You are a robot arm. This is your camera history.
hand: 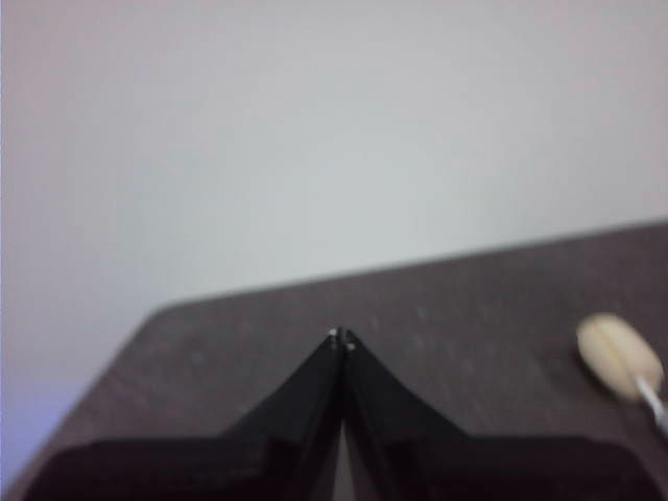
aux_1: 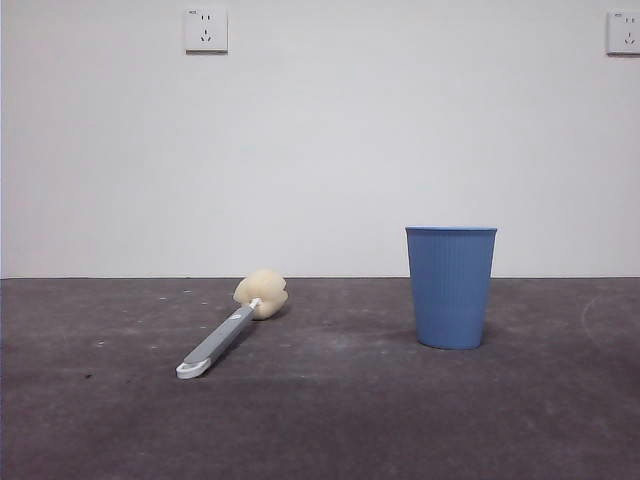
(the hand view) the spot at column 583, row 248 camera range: 75.2 centimeters
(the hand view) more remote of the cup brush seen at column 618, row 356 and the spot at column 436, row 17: the spot at column 436, row 17
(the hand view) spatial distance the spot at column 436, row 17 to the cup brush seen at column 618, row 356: 52.2 centimeters
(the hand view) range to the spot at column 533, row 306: 61.3 centimeters
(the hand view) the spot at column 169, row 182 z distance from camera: 75.8 centimeters
